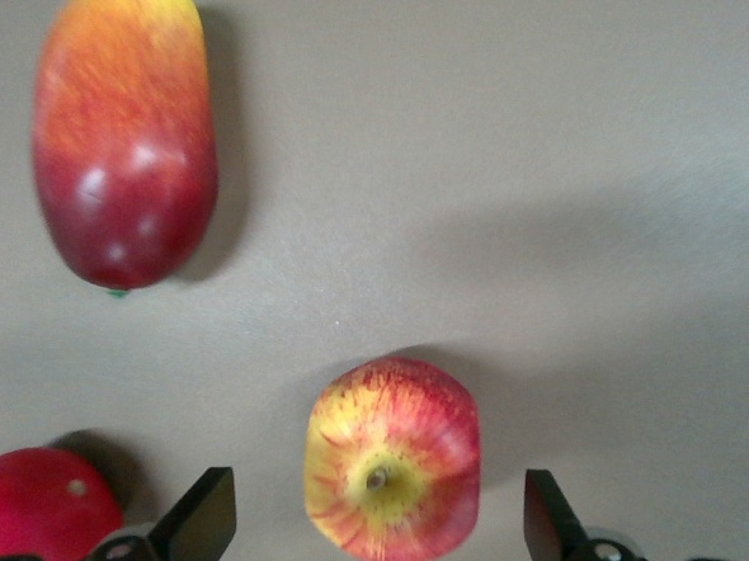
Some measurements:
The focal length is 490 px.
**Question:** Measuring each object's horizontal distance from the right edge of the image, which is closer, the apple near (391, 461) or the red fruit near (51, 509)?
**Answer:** the apple

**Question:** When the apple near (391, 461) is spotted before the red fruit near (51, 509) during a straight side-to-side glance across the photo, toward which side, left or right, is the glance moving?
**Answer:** left

